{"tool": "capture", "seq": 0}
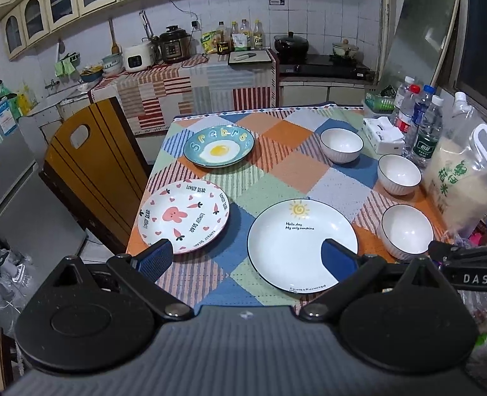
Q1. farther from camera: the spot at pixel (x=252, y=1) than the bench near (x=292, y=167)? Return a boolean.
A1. True

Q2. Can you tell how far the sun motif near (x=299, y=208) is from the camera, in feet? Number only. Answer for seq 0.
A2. 1.6

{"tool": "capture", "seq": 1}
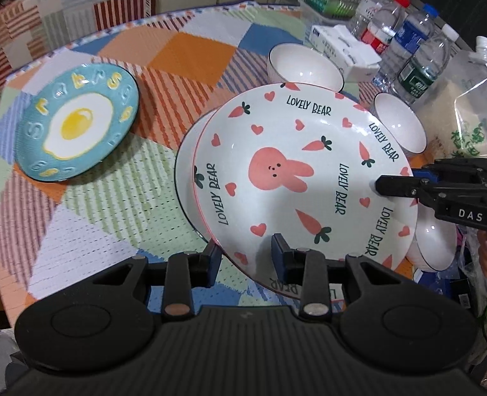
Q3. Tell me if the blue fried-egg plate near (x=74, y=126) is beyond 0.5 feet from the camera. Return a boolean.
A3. True

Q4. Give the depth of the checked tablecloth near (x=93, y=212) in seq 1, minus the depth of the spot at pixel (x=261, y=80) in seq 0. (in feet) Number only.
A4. -3.8

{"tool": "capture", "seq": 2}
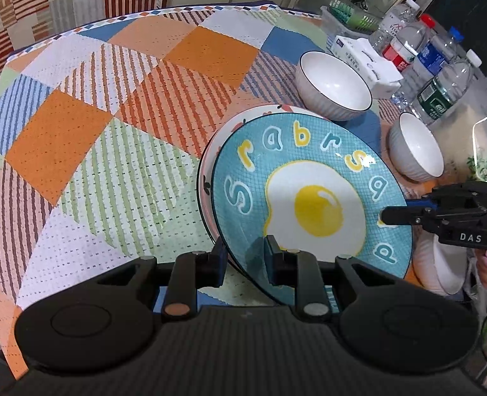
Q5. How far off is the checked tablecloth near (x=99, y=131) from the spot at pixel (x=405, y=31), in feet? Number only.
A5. 1.8

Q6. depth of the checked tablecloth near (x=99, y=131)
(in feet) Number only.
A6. 0.7

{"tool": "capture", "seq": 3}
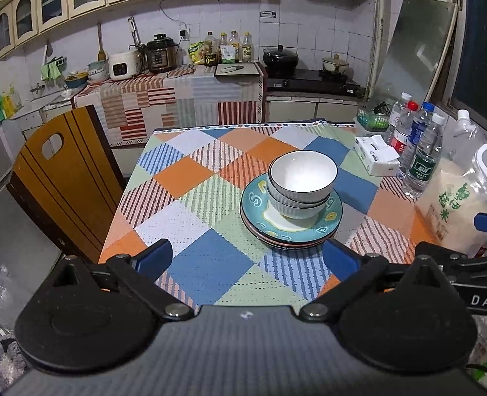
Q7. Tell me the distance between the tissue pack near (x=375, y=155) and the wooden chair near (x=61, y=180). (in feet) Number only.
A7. 2.8

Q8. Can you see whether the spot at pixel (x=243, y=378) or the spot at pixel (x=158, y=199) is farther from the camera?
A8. spot at pixel (x=158, y=199)

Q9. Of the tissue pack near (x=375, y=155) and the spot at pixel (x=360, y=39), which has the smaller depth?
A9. tissue pack near (x=375, y=155)

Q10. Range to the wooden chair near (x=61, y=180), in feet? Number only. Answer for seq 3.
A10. 1.6

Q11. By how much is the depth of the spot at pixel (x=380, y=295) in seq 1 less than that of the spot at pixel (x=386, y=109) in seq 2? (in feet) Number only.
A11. 1.0

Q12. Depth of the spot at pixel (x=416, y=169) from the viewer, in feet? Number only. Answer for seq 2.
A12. 0.9

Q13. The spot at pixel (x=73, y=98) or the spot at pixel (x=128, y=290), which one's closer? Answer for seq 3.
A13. spot at pixel (x=128, y=290)

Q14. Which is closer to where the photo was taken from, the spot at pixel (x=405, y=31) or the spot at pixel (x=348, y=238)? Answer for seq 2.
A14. spot at pixel (x=348, y=238)

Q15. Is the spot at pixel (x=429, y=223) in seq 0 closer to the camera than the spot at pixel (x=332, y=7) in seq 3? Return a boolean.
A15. True

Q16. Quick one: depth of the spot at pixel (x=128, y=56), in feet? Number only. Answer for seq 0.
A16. 4.3

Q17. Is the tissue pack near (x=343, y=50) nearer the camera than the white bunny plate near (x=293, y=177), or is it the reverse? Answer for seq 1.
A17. white bunny plate

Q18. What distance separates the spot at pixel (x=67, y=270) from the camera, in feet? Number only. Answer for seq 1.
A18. 0.7

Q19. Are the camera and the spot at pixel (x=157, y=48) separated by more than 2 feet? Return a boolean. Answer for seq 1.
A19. False

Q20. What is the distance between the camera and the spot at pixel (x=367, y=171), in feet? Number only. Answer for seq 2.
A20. 0.7

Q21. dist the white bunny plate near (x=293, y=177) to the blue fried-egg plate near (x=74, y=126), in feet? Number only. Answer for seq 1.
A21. 0.9

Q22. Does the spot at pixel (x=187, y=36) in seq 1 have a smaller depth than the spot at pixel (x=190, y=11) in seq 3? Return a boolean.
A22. True

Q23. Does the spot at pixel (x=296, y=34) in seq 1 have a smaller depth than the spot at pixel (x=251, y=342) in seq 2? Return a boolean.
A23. False

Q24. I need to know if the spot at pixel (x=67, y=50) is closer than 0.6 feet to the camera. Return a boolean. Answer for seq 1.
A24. False

